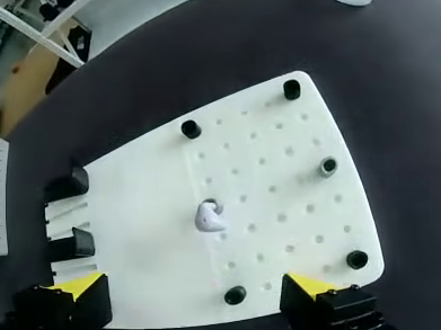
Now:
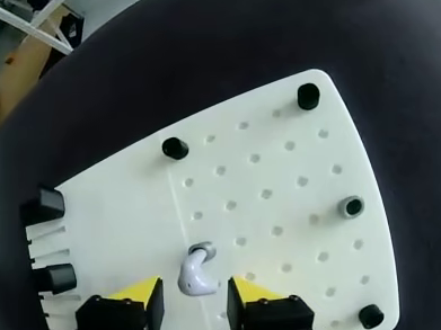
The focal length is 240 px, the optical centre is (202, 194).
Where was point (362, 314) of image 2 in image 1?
[349, 258]
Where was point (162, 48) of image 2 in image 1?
[178, 56]
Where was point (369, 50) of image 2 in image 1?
[343, 54]
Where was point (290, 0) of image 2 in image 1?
[281, 18]
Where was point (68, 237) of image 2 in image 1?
[89, 211]
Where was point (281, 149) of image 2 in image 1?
[273, 128]
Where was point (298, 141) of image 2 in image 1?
[285, 123]
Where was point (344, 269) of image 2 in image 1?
[328, 219]
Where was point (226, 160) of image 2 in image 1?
[230, 138]
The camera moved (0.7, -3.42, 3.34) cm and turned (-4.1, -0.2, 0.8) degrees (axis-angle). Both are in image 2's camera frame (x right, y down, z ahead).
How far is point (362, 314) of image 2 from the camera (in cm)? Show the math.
Match in image 1: (349, 258)
Lens distortion: too large to triangulate
Estimated depth ≈ 9.5 cm
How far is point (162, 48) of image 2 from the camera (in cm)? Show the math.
Match in image 1: (178, 56)
Lens distortion: too large to triangulate
Estimated depth ≈ 16.6 cm
